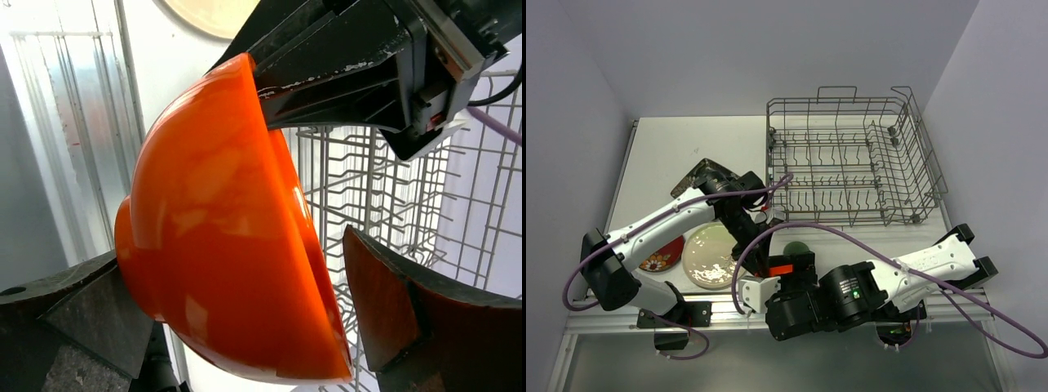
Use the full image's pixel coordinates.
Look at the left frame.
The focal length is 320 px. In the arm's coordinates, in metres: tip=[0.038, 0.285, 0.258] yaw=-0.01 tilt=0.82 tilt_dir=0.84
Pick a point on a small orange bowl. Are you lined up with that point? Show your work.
Small orange bowl: pixel (203, 205)
Where the gripper would land if it went straight down: (132, 157)
Offset right in the picture ≈ -0.047 m (measured parallel to the ground, though from here the point appears right of the landing spot)
Offset up in the picture ≈ 0.039 m (measured parallel to the ground, though from here the point appears below the landing spot)
Picture right, in the arm's axes = (cos(yaw), sin(yaw)) = (cos(-0.01), sin(-0.01)) = (1.000, -0.010)
Picture up, in the arm's axes = (-sin(yaw), cos(yaw)) = (0.010, 1.000)
Move = offset right × picture right + offset up × picture up = -0.047 × (1.000, -0.010) + 0.039 × (0.010, 1.000) = (-0.047, 0.039) m
Target = tip + move = (0.038, 0.285) + (-0.047, 0.039) = (-0.009, 0.324) m
Distance to move = √((-0.047)² + 0.039²) = 0.061 m
Lined up (within 0.02 m)? 0.061 ≥ 0.02, so no
